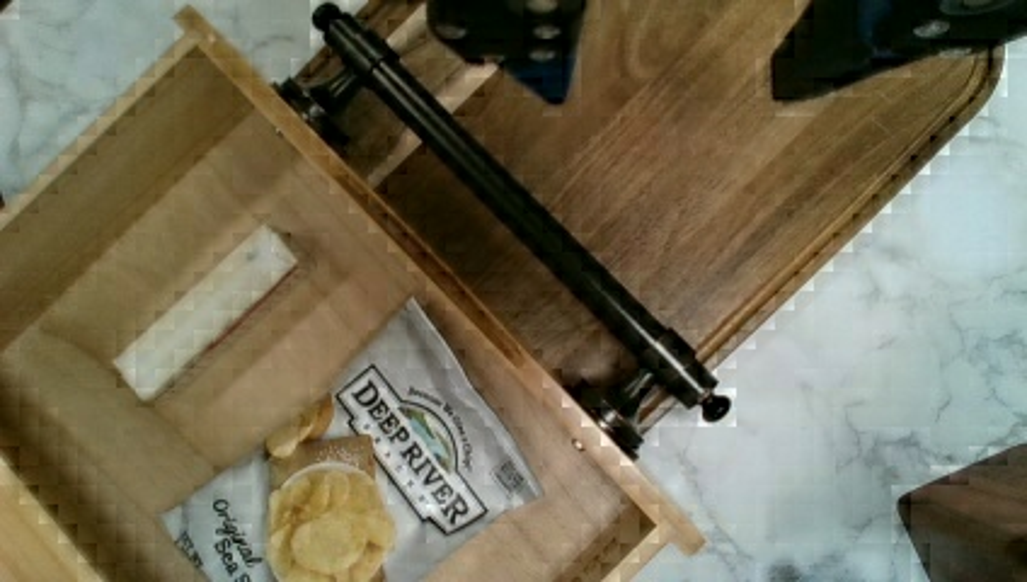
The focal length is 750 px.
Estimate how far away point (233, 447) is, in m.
0.443
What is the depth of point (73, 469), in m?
0.442
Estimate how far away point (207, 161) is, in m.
0.461
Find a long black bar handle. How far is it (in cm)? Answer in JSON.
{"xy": [657, 345], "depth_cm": 37.2}
